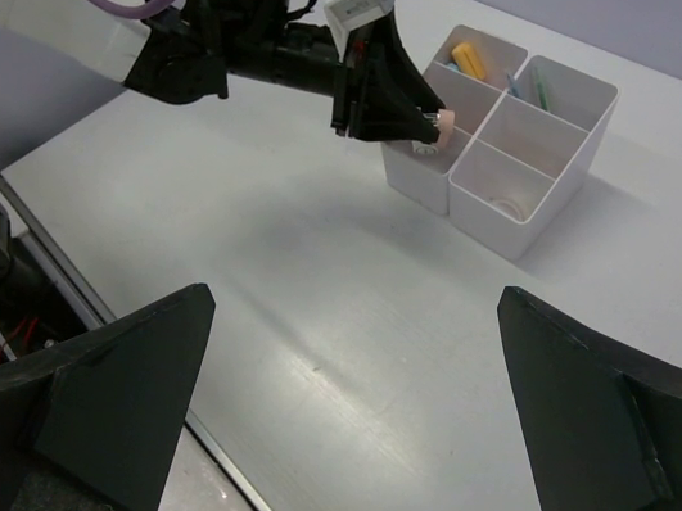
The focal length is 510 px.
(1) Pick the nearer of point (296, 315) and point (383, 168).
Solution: point (296, 315)
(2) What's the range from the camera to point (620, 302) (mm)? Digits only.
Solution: 474
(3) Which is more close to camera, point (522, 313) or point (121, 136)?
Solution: point (522, 313)
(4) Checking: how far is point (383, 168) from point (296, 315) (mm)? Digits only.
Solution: 212
